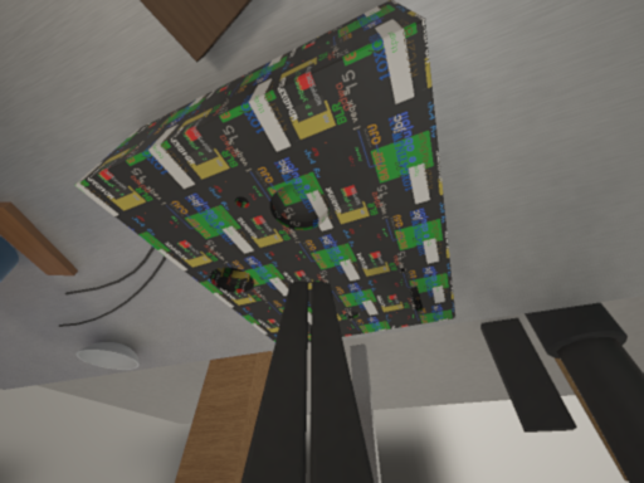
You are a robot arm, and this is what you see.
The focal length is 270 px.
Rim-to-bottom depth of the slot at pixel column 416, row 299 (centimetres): 1 cm
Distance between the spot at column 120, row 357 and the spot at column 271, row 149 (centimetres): 51 cm
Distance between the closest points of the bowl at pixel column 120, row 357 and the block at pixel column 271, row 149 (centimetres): 29 cm
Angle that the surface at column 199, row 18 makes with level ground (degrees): 0 degrees
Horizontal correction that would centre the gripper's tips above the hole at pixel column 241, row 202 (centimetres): 4 cm
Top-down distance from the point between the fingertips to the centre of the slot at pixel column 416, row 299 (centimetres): 11 cm
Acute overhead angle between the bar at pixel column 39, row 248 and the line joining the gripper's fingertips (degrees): 89 degrees
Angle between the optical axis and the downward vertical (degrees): 46 degrees
